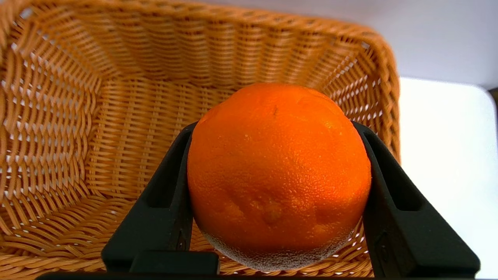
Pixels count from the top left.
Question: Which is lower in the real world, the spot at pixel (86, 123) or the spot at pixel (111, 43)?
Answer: spot at pixel (86, 123)

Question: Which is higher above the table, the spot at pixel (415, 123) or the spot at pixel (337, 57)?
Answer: spot at pixel (337, 57)

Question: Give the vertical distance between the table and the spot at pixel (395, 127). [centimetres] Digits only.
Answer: 9

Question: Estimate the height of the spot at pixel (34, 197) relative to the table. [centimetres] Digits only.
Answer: 6

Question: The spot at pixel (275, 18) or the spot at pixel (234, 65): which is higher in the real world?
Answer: spot at pixel (275, 18)

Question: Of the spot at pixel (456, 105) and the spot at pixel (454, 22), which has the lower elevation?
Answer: spot at pixel (456, 105)

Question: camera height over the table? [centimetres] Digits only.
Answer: 26

